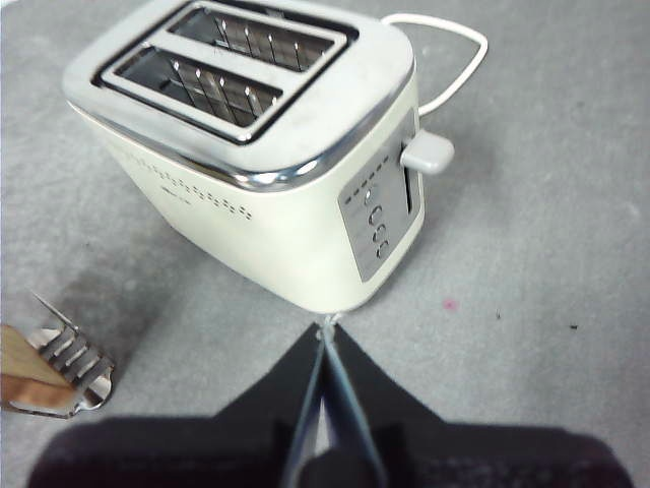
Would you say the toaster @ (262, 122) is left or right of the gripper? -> Left, as far as I can tell.
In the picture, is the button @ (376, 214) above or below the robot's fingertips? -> In the picture, the button @ (376, 214) is above the robot's fingertips.
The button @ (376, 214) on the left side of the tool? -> No
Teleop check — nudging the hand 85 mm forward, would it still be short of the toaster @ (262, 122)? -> Yes
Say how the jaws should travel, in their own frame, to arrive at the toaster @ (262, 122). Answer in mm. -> Move the gripper 40 mm to the left, 42 mm up and 154 mm forward.
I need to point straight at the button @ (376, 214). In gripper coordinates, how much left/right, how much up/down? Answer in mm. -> The in-plane displacement from the gripper axis to the button @ (376, 214) amounts to 30 mm to the right and 21 mm down.
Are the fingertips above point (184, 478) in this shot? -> Yes.
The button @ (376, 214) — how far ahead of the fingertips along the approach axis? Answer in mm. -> About 178 mm, forward only.
